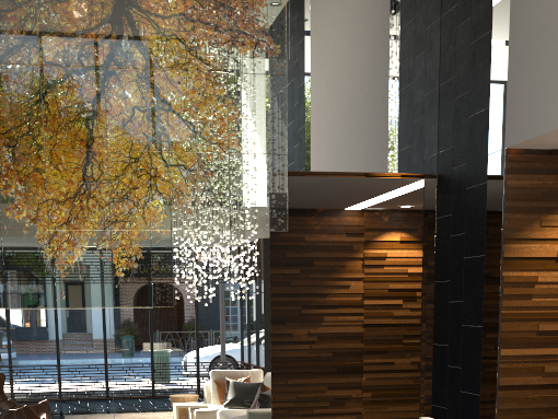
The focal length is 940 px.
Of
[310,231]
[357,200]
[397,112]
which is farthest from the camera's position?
[310,231]

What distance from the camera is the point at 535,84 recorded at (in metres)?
7.17

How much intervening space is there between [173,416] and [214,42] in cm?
301

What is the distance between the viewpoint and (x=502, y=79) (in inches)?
303

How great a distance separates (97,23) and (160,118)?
30.0 inches

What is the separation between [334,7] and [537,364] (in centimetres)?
350

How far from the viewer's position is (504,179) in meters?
7.55

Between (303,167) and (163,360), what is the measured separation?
6.74ft

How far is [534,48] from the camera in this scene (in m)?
7.24

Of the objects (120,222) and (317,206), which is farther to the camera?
(317,206)

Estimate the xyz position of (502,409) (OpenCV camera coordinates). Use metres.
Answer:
(1.78, 1.53, 7.37)

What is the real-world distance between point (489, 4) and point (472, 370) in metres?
2.79

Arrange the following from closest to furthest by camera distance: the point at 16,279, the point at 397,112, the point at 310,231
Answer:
the point at 16,279, the point at 397,112, the point at 310,231

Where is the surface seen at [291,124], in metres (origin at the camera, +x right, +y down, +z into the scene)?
(0.11, -0.69, 8.65)

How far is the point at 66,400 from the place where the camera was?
7.99 metres

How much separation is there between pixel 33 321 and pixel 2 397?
697 millimetres

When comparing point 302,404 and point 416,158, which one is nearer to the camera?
point 416,158

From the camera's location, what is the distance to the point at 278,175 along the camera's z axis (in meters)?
7.63

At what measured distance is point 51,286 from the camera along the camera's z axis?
283 inches

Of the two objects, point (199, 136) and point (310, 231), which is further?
point (310, 231)

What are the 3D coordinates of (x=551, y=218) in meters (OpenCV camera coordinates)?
(2.10, 0.07, 7.59)

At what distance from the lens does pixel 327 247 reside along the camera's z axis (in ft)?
38.2

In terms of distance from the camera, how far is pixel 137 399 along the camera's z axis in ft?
26.6
